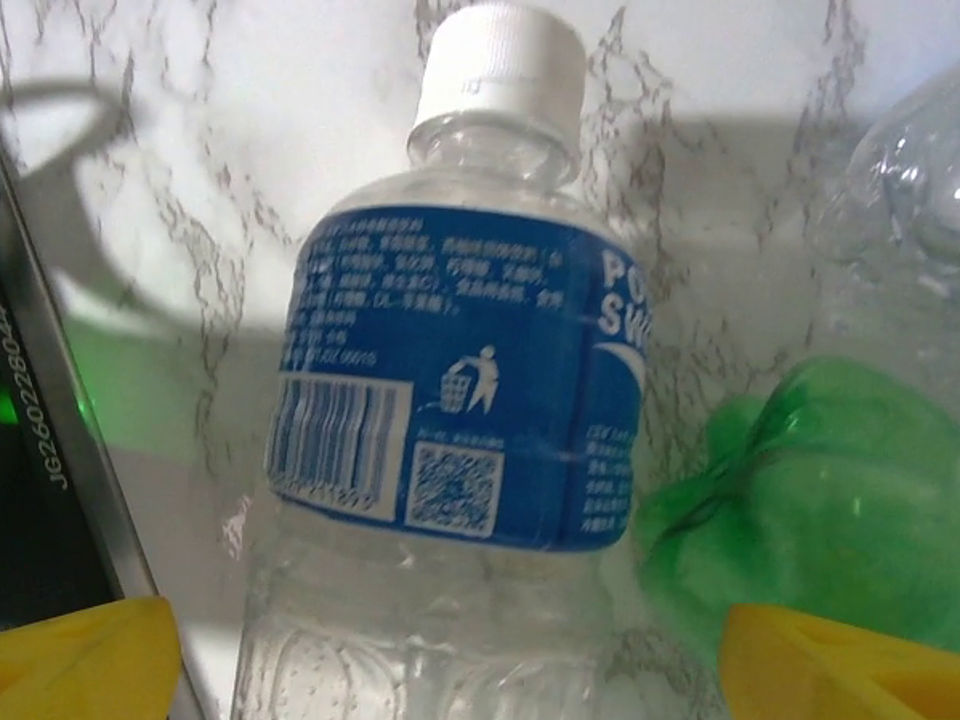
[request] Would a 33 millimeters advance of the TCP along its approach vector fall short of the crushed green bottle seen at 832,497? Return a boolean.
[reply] false
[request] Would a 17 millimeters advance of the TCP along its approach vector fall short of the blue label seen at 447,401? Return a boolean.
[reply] false
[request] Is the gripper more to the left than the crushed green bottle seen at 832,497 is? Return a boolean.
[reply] true
